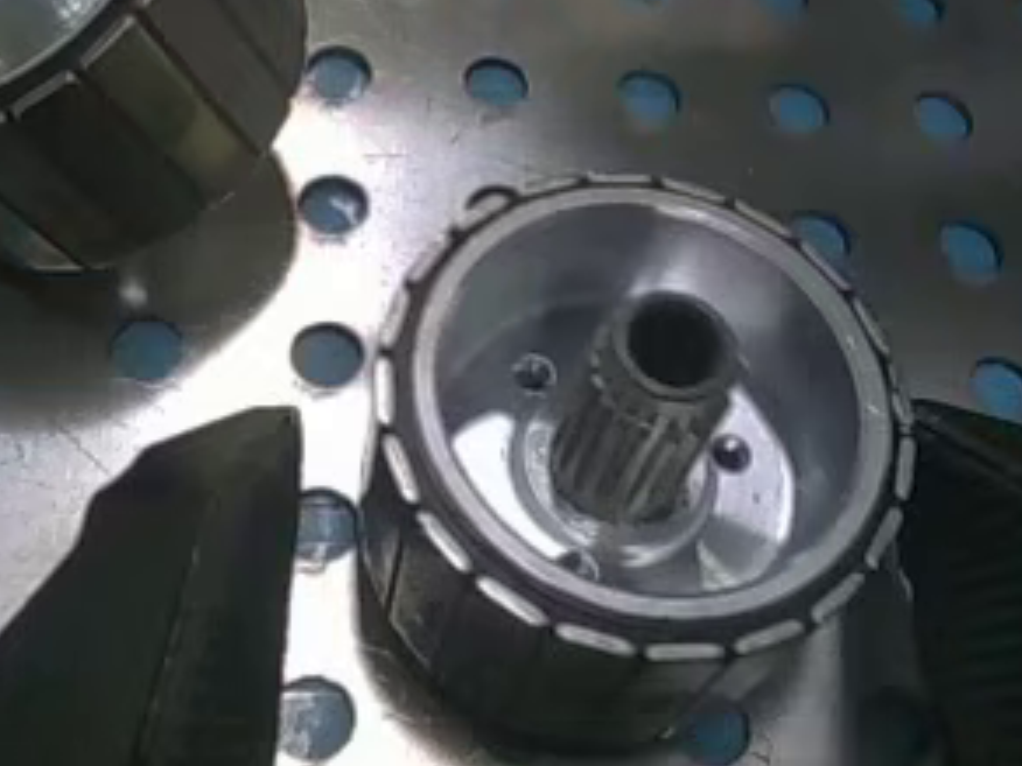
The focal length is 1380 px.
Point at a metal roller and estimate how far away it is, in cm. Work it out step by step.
Position in the image: (638, 466)
Endpoints: (394, 628), (828, 269)
Span in the image = √((828 − 394)² + (628 − 269)²) = 563 px
Physical span ≈ 4.3 cm
Distance = focal length × physical span / span in the image = 1380 × 4.3 / 563 = 10.5 cm
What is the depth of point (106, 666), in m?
0.076
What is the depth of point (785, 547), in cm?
9.8
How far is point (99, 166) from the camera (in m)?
0.102
